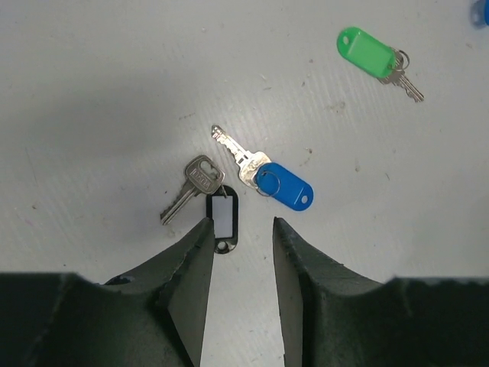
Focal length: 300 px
Q1. Would a block dropped immediately to the image-left of the bare silver key at (204, 176) crowd the space between the bare silver key at (204, 176) and the green-capped key at (359, 47)? Format: JSON
A1. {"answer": "no"}

Q2. After turning the image a quarter turn clockwise, would the blue-capped key at (276, 181) sit below or above the green-capped key at (359, 47)? Format: JSON
A2. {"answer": "above"}

Q3. A scan reads the image's pixels row by row starting from the top. Which does it reach first, the green-capped key at (359, 47) or the blue-capped key at (276, 181)? Format: JSON
A3. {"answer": "the green-capped key"}

